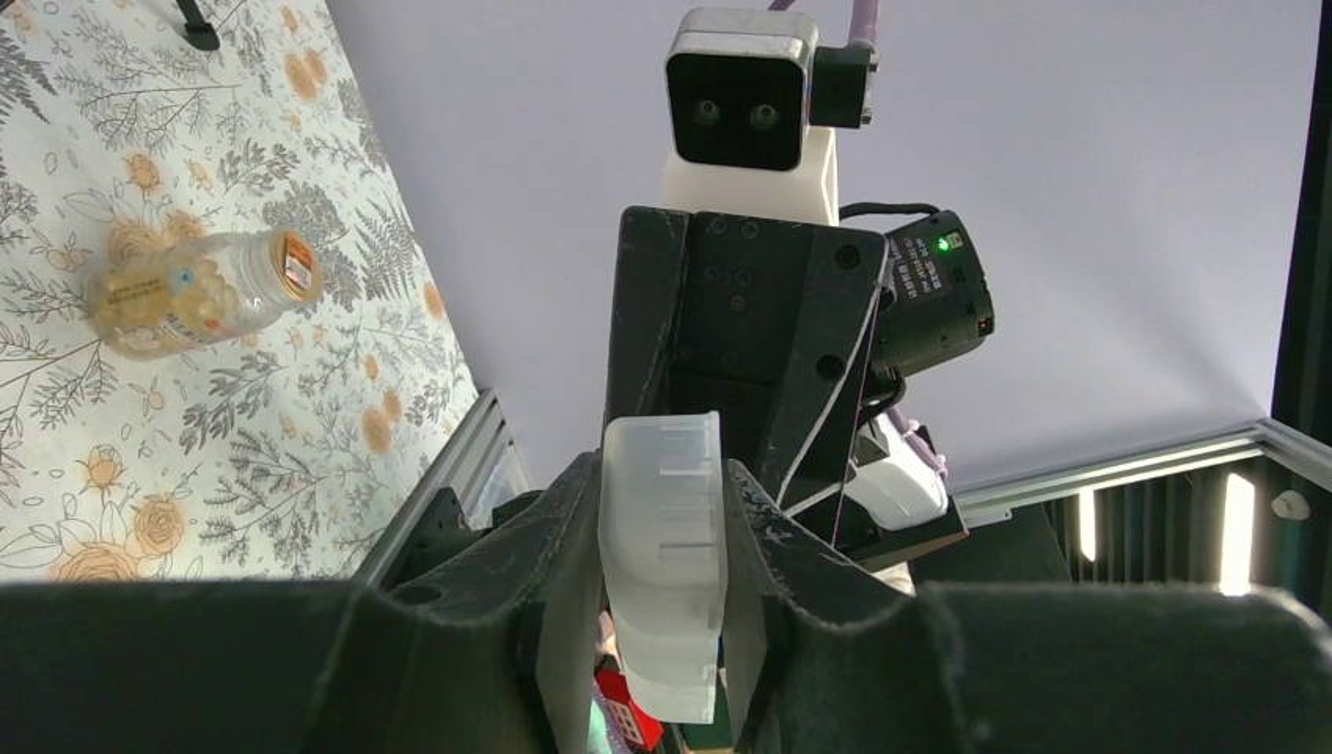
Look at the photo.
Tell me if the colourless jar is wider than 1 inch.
yes

